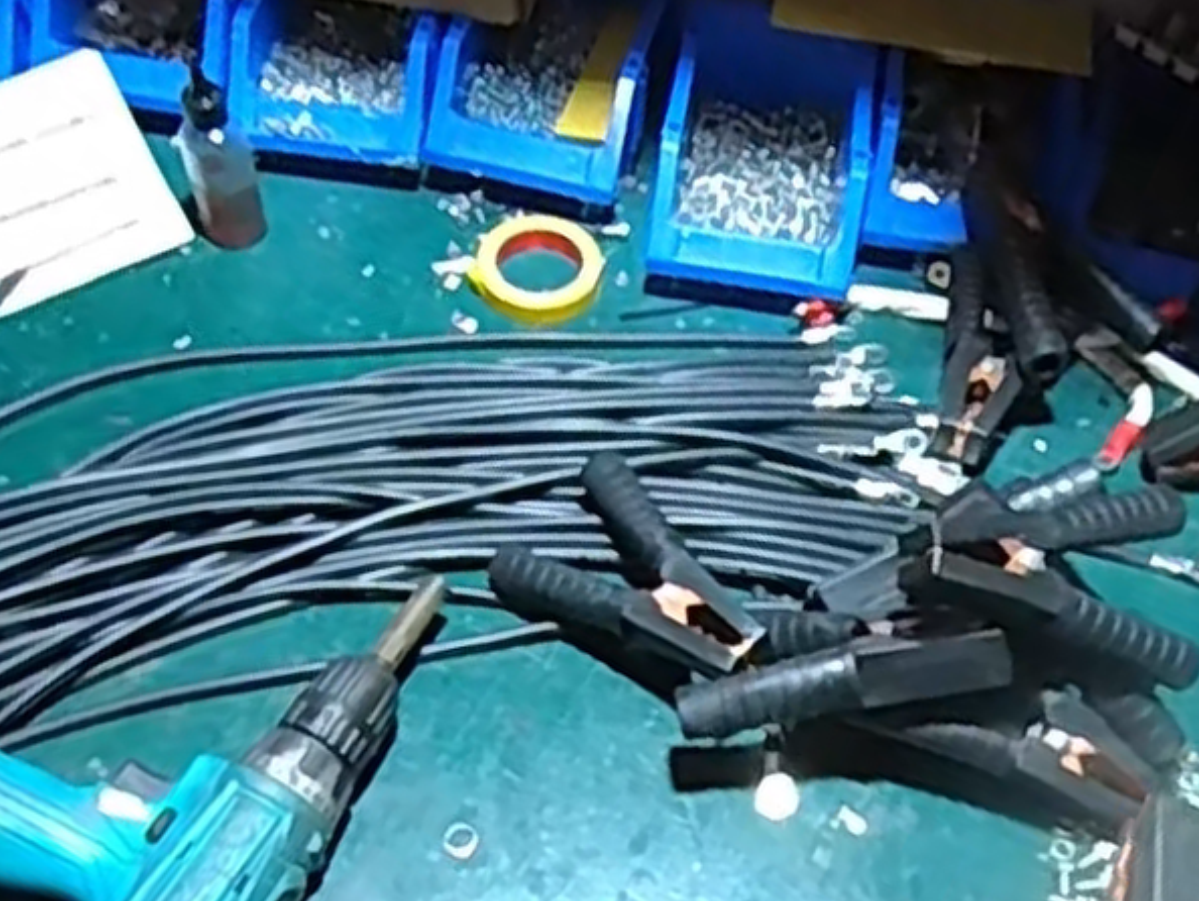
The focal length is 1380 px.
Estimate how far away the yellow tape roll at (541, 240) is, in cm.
78.3
